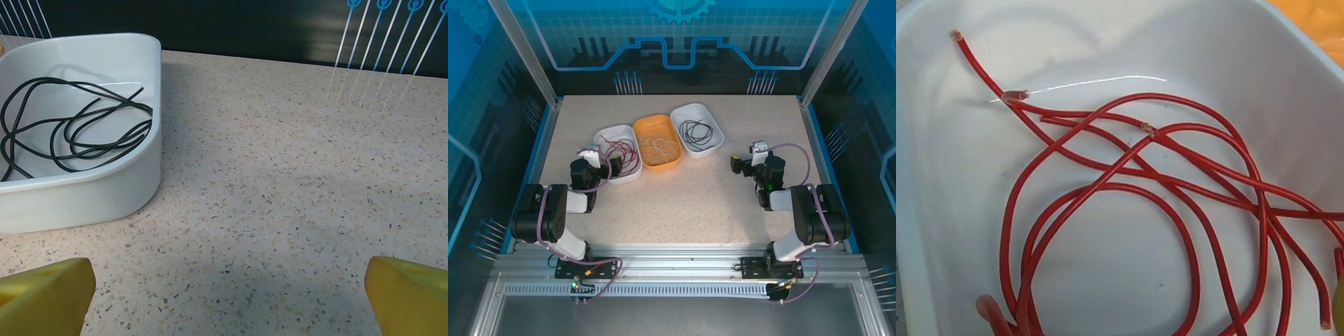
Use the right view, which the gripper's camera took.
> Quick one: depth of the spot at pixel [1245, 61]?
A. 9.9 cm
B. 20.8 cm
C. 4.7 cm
B
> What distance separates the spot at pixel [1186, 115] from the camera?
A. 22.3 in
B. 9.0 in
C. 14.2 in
B
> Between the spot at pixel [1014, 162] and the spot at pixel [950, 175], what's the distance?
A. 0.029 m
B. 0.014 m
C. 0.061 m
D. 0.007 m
A
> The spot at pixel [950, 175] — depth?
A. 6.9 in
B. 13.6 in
A
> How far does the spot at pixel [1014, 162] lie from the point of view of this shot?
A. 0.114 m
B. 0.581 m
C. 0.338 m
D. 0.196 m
D
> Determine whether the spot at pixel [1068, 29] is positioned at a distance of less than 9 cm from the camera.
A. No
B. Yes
A
